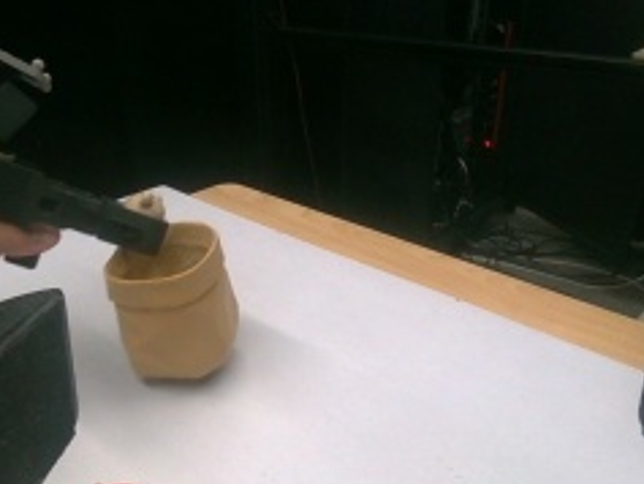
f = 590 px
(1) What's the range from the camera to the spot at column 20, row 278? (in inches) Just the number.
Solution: 19.7
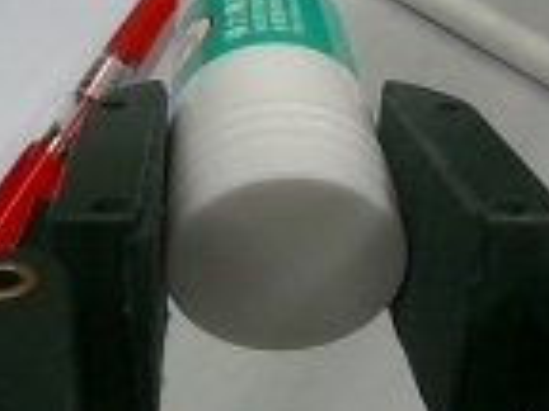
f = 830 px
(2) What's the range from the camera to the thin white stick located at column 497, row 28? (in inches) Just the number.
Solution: 10.3
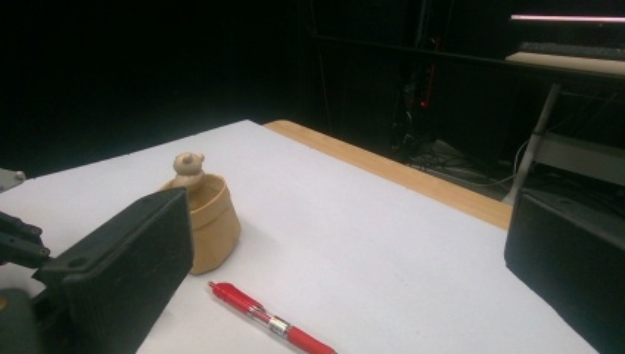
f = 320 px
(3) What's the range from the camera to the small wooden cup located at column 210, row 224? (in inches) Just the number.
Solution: 11.8
